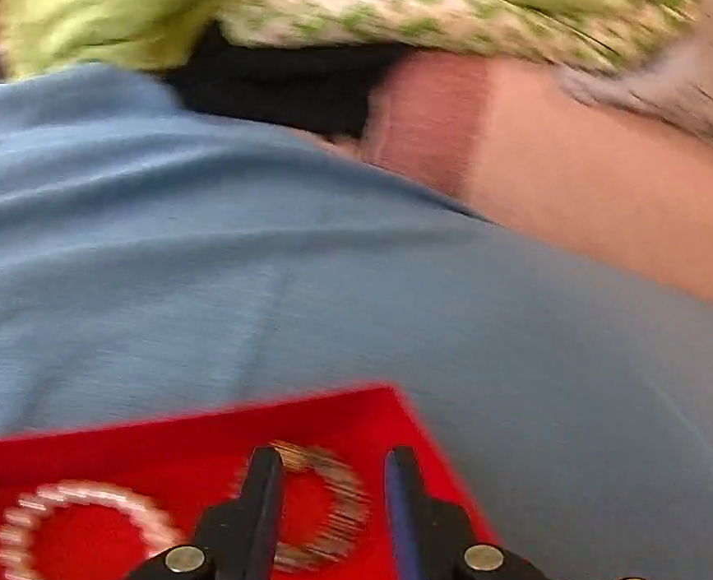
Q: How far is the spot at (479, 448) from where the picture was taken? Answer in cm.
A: 26.8 cm
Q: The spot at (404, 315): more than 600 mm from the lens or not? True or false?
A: false
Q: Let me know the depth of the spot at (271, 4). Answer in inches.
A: 18.7 in
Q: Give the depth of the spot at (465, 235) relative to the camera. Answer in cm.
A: 47.7 cm
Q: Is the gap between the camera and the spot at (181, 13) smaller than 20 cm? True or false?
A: false
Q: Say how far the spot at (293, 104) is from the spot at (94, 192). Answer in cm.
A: 27.7 cm
